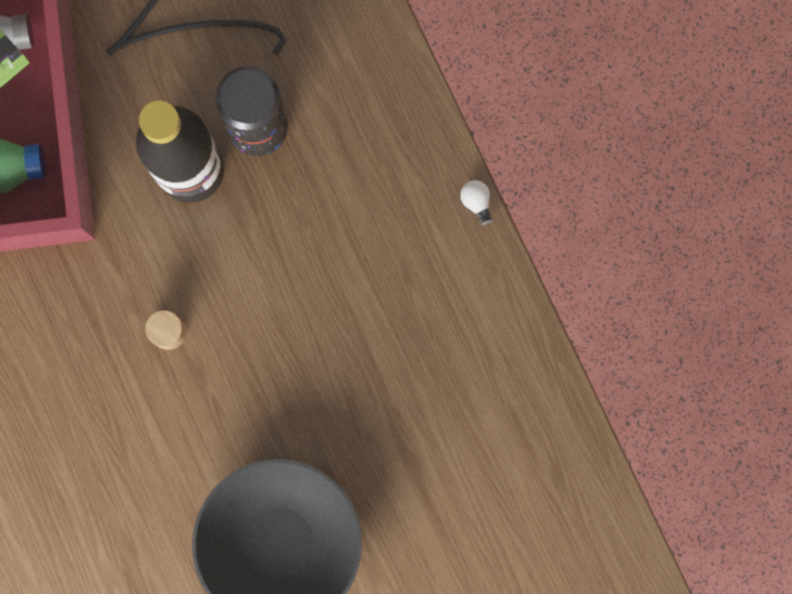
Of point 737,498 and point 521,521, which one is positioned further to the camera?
point 737,498

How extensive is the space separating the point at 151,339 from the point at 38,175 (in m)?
0.175

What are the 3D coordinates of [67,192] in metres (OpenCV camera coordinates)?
(-0.279, -0.089, 1.574)

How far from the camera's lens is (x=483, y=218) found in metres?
1.631

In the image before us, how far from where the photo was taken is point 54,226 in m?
1.571

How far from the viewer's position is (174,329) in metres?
1.601

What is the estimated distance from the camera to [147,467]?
1626mm

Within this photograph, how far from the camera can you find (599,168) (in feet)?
7.579

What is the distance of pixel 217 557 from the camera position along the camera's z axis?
5.250 feet

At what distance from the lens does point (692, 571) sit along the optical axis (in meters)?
2.263

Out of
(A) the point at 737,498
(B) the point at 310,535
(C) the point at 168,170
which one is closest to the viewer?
(C) the point at 168,170

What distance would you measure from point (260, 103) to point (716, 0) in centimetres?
98.2

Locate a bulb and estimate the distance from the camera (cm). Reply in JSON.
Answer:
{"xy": [477, 199], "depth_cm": 162.6}

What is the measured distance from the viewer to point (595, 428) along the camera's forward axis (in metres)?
1.631

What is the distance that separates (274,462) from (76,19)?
439mm

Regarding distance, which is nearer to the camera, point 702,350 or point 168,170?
point 168,170

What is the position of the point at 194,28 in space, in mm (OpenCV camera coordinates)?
(-180, -241, 1661)

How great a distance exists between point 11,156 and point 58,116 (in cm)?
6.2
